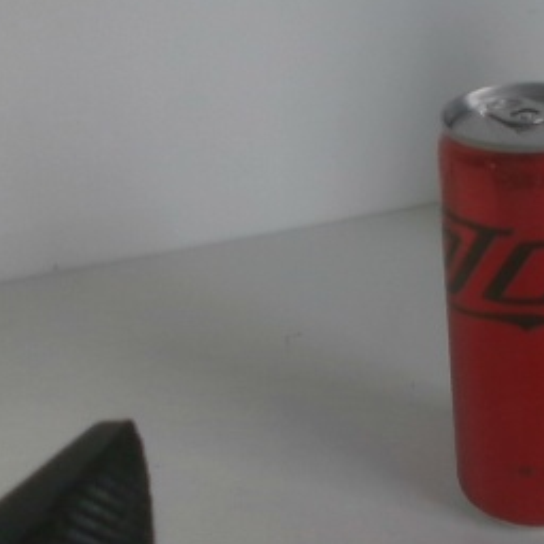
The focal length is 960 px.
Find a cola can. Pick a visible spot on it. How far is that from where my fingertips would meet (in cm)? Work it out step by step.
Where the fingertips would meet: at (447, 481), depth ≈ 11.9 cm
Cola can: at (528, 309), depth ≈ 29.5 cm
Ahead = object depth - fingertip depth = 29.5 - 11.9 = 17.6 cm
Right of the fingertips ≈ 3.1 cm
Down from the fingertips ≈ -0.7 cm
Straight-line distance = √(ahead² + right² + down²) = √(17.6² + 3.1² + (-0.7)²) = 17.9 cm
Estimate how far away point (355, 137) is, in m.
0.576
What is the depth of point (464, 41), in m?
0.566
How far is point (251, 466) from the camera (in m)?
0.388
